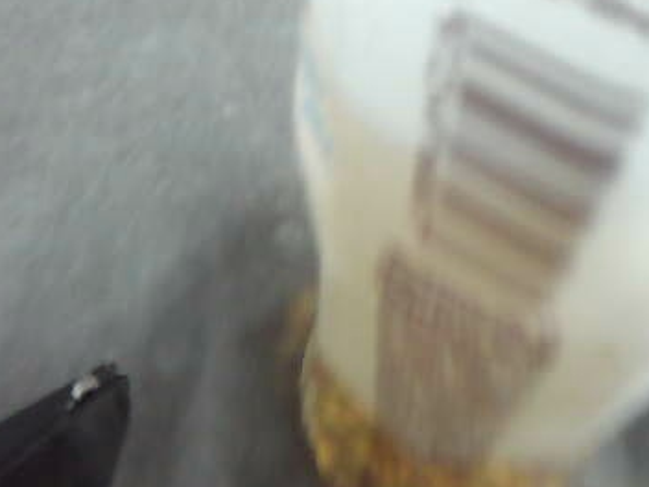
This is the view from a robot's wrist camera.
> What depth does the camera see the bottle near (554, 107) at?
7.0 cm
> What depth does the camera see the point at (23, 154) at?
23.3 cm
> What depth does the camera see the point at (631, 163) at?
7.2 cm
> What depth does the camera see the point at (603, 386) at?
11.0 cm
